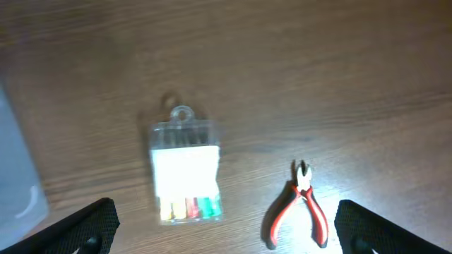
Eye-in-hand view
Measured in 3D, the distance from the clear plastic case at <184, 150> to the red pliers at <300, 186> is 14.7 cm.
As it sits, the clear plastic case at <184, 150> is 3.3 cm tall.
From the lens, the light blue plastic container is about 24.6 cm away.
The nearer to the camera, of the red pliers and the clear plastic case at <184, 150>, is the clear plastic case.
